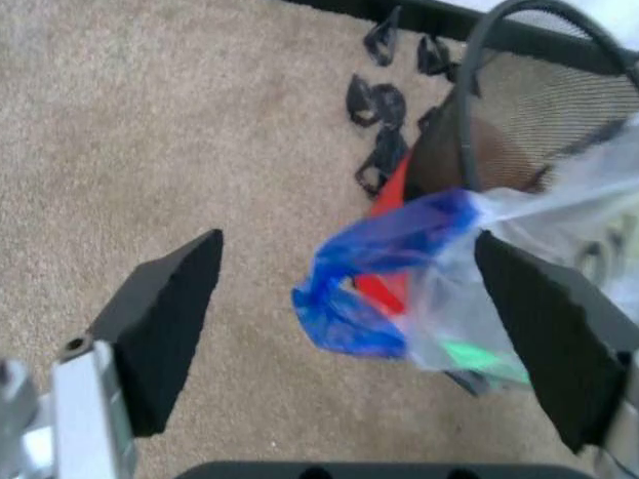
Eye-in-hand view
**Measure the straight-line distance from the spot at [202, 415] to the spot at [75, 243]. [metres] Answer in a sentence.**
The Euclidean distance from the spot at [202, 415] to the spot at [75, 243] measures 0.206 metres.

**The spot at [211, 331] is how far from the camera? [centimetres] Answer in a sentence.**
The distance between the lens and the spot at [211, 331] is 39.5 centimetres.

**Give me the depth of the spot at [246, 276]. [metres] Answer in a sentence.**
The spot at [246, 276] has a depth from the camera of 0.420 metres.

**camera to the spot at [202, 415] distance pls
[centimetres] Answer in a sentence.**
The spot at [202, 415] has a depth from the camera of 37.1 centimetres.

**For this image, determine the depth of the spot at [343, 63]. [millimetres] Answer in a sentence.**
The camera is separated from the spot at [343, 63] by 527 millimetres.

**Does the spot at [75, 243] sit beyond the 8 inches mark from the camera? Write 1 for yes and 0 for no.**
1

